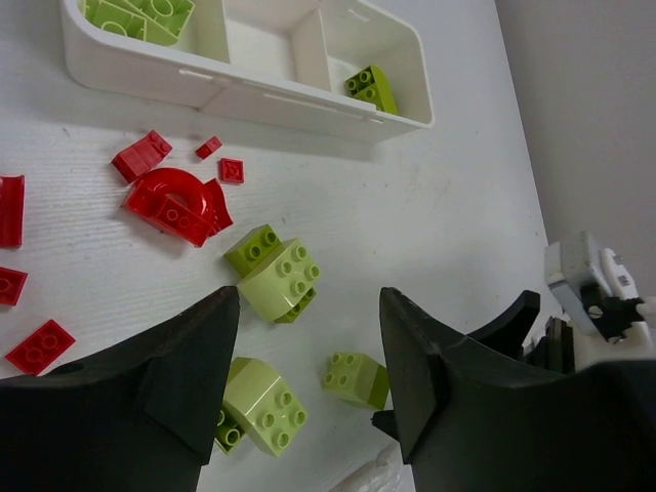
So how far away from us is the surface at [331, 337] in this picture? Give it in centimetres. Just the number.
32.1

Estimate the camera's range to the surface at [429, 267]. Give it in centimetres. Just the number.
42.8

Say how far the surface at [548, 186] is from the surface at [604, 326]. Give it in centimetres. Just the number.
58.2

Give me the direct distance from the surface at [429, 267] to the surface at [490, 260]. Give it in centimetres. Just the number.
14.0

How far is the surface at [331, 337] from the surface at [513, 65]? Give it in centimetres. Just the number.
63.8

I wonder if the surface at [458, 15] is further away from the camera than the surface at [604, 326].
yes

